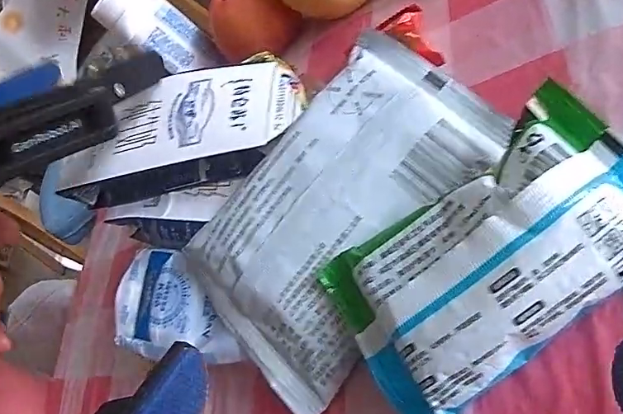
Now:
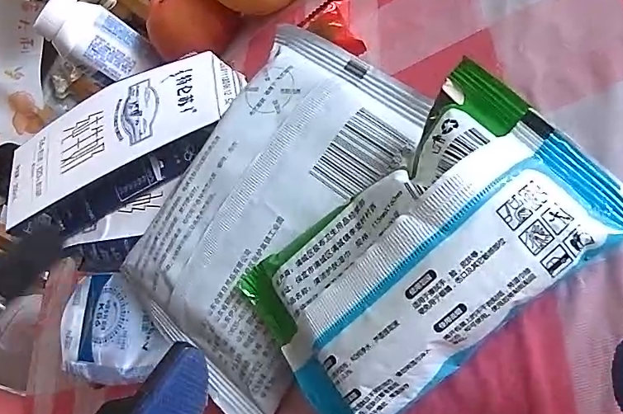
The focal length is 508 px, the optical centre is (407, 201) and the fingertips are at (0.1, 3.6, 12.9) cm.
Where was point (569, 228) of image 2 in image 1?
out of view
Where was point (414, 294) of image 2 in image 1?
[497, 289]
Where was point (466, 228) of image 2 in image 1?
[551, 232]
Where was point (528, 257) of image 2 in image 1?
[601, 262]
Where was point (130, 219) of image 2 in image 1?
[194, 203]
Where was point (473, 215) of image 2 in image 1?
[557, 220]
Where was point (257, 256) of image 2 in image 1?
[332, 249]
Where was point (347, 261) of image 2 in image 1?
[433, 256]
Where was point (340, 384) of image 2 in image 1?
[417, 371]
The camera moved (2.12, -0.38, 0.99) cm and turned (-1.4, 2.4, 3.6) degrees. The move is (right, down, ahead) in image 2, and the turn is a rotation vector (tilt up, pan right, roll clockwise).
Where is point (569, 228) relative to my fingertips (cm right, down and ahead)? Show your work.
Same point in image 1: out of view, so can't triangulate
Depth by eye ≈ 13.1 cm
Right of the camera = (x - centre x) × depth / focal length = (569 - 407) × 13.1 / 508 = 4.2 cm
Down from the camera = (y - centre y) × depth / focal length = (228 - 201) × 13.1 / 508 = 0.7 cm
From the fingertips = (right, down, depth) - fingertips = (4.2, 0.7, 13.1) - (0.1, 3.6, 12.9) = (4.1, -2.9, 0.2) cm
Is that point where the fingertips would close? no
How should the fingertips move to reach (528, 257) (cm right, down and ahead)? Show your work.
Same point in image 1: (601, 262)
Lens distortion: too large to triangulate
Depth by eye ≈ 13.1 cm
Right of the camera = (x - centre x) × depth / focal length = (528 - 407) × 13.1 / 508 = 3.1 cm
Down from the camera = (y - centre y) × depth / focal length = (257 - 201) × 13.1 / 508 = 1.4 cm
From the fingertips = (right, down, depth) - fingertips = (3.1, 1.4, 13.1) - (0.1, 3.6, 12.9) = (3.0, -2.2, 0.2) cm
Is that point where the fingertips would close? no
